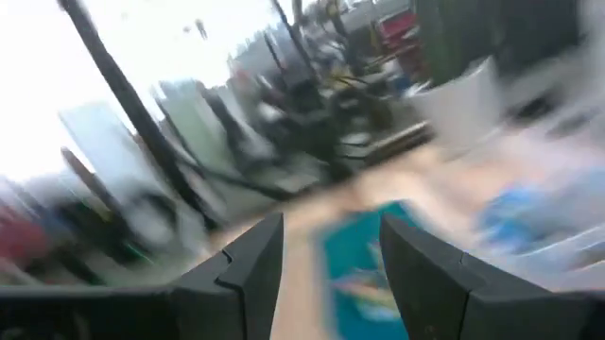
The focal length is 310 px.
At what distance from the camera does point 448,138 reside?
1.867 feet

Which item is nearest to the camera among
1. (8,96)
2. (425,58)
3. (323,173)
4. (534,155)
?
(534,155)

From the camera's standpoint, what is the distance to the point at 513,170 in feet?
1.56

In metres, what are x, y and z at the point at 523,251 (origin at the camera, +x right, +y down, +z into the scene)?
(0.205, 0.075, 0.284)

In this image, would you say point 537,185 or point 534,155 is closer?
point 537,185

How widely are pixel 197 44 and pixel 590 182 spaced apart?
1.99m

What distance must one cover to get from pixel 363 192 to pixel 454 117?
8.38 inches

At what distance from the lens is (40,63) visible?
174.1cm

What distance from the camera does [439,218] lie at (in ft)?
1.41

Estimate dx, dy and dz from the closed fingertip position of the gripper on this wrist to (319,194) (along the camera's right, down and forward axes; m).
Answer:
(0.024, 0.030, 0.567)

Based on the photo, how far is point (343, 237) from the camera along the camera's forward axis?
47.2 cm

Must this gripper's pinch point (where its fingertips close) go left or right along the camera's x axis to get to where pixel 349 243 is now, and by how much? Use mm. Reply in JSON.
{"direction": "right", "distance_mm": 56}

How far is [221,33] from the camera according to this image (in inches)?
73.25

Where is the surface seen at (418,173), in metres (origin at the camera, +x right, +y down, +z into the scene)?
(0.220, 0.003, 0.590)

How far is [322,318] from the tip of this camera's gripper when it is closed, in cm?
27.2

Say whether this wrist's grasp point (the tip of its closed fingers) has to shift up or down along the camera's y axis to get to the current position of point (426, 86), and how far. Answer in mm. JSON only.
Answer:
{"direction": "up", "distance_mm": 179}

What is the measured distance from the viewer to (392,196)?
543mm

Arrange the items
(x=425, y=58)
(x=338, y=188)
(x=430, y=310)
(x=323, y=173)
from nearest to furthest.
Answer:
(x=430, y=310), (x=425, y=58), (x=338, y=188), (x=323, y=173)

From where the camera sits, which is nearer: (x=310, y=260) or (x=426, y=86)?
(x=310, y=260)

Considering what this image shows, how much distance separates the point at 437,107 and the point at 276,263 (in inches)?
21.39

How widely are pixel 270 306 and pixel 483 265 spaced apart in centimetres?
5.4

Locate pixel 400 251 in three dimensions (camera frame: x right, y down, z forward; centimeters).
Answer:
(2.8, 2.3, 8.8)

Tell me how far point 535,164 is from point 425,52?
0.851ft

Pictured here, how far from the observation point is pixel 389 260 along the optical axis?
0.313ft

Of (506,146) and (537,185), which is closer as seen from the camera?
(537,185)

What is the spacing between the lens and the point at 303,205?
65.3 centimetres

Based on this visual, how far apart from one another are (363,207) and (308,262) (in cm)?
15.2
